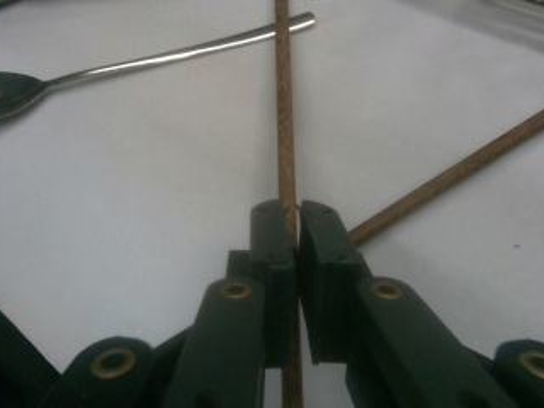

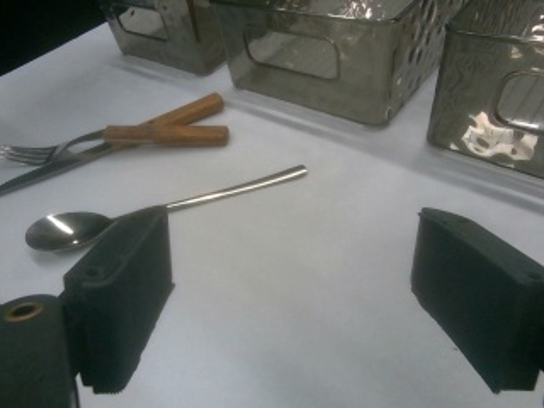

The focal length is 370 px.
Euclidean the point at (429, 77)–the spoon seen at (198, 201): 8.2 inches
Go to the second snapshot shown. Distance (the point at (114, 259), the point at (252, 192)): 6.8 inches
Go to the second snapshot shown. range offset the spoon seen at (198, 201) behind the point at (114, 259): 6.8 inches
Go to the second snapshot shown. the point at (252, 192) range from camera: 9.6 inches
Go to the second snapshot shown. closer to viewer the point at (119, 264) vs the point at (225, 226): the point at (119, 264)
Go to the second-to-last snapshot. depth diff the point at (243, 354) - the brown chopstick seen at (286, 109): -4.2 inches
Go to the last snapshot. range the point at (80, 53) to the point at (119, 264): 18.8 inches
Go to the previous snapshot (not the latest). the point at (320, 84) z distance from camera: 6.5 inches
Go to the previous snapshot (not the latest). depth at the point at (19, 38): 7.6 inches
